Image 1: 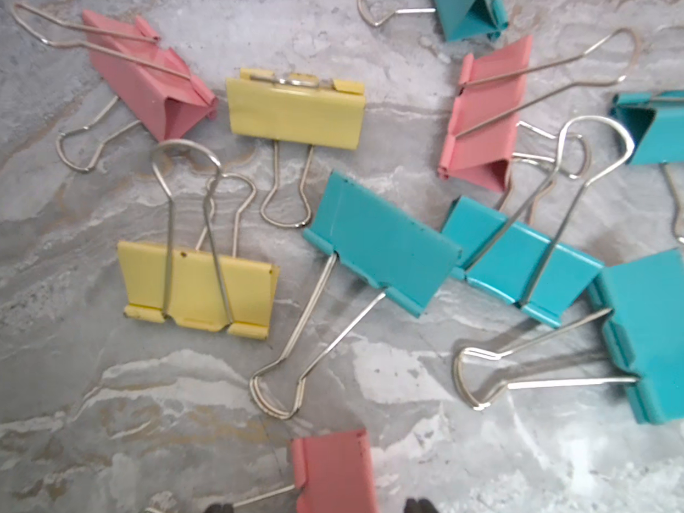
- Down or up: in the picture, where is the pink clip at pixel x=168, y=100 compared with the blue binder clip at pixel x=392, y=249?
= up
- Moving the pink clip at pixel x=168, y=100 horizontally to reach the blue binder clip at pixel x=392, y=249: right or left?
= right
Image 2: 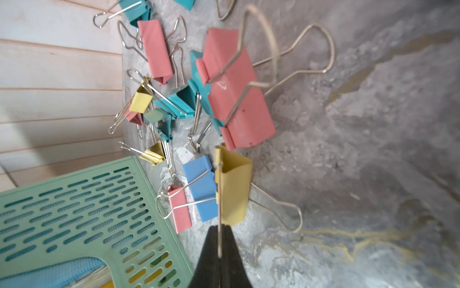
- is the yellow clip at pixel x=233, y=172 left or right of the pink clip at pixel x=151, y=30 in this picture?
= right
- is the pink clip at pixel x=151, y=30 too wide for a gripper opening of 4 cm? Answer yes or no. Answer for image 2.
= No
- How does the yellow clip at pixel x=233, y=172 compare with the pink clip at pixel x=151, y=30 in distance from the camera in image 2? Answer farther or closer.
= closer
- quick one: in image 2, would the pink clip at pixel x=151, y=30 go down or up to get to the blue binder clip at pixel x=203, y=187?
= down
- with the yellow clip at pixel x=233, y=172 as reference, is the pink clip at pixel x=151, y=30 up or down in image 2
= up
